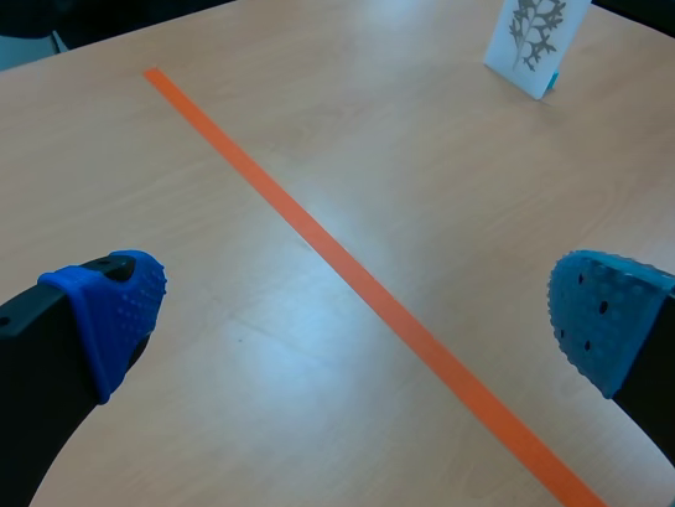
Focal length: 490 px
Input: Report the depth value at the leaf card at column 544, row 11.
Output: 495 millimeters
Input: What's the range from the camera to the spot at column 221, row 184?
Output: 423 millimeters
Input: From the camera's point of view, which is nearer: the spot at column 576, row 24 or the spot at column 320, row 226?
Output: the spot at column 320, row 226
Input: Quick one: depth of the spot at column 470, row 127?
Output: 491 millimeters
